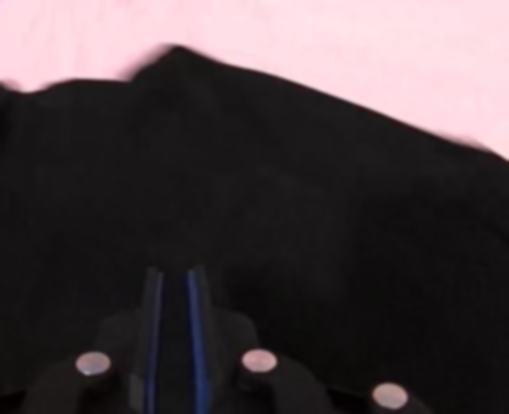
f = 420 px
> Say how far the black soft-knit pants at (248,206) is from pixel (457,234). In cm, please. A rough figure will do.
11 centimetres
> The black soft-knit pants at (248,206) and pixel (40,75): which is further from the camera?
pixel (40,75)
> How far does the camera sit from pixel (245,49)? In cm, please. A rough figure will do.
27 centimetres
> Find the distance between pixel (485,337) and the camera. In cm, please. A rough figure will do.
17 centimetres
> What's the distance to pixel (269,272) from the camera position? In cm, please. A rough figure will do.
20 centimetres
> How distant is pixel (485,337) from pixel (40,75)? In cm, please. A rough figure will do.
35 centimetres
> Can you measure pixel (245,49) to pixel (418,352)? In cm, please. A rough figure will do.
21 centimetres
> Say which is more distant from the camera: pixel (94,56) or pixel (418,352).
pixel (94,56)
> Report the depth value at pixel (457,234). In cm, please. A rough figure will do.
19 centimetres
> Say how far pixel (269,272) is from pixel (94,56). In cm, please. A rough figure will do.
22 centimetres
